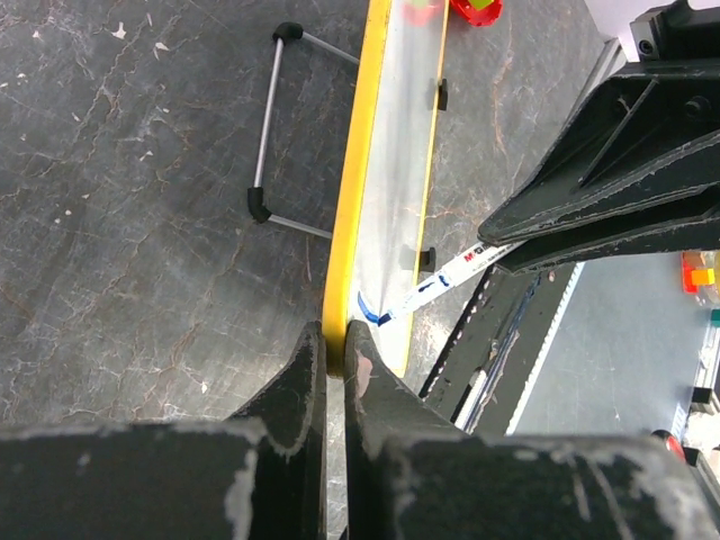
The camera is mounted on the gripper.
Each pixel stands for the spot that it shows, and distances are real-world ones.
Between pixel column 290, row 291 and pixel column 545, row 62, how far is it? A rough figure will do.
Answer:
approximately 47cm
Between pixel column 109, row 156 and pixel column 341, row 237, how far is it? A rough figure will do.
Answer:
approximately 22cm
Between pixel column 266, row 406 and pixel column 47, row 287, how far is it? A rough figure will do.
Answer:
approximately 23cm
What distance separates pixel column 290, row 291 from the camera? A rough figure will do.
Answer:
approximately 35cm
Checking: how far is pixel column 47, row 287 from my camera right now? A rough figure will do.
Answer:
approximately 26cm
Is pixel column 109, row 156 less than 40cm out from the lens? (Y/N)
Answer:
Y
